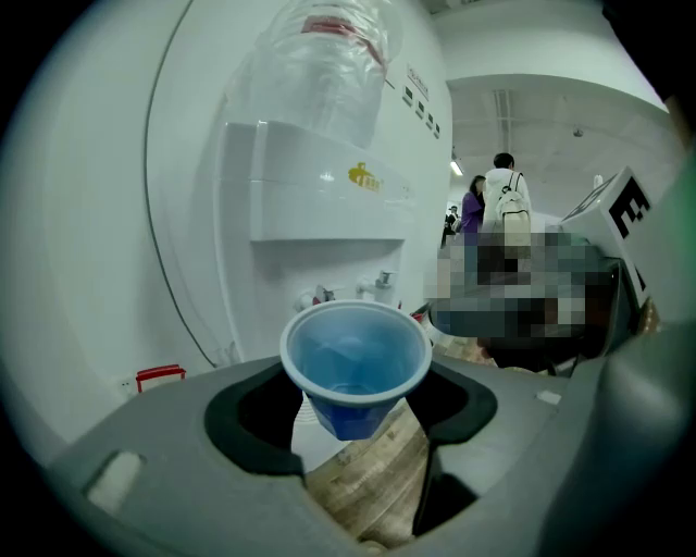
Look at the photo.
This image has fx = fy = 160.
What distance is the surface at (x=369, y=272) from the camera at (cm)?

about 28.7 centimetres

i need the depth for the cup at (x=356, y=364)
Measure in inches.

about 4.7 inches

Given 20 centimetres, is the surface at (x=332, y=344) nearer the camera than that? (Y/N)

Y

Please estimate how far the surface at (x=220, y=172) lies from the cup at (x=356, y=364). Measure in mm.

about 177 millimetres

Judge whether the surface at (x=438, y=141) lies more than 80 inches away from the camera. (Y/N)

N

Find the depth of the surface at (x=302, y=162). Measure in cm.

about 12.2 centimetres

